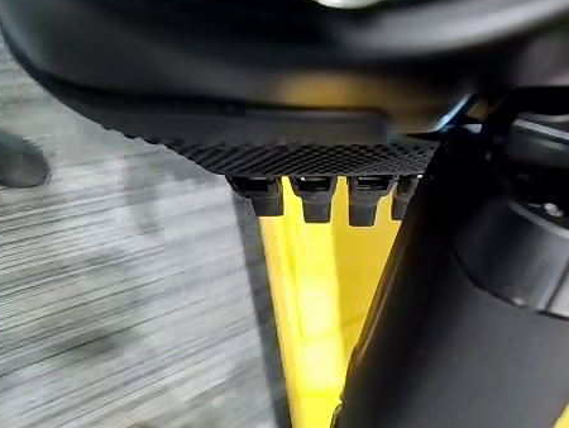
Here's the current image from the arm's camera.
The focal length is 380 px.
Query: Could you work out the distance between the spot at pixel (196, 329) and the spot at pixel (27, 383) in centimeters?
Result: About 22.2 cm.
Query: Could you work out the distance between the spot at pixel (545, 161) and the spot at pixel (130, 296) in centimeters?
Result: About 62.0 cm.
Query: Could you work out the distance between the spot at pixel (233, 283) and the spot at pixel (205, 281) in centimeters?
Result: About 4.8 cm.
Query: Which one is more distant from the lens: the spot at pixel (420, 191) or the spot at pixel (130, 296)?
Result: The spot at pixel (130, 296) is further away.
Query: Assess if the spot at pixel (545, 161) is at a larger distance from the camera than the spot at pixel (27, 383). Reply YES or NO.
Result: NO
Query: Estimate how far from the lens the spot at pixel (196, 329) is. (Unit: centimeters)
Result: Its depth is about 64.9 cm.
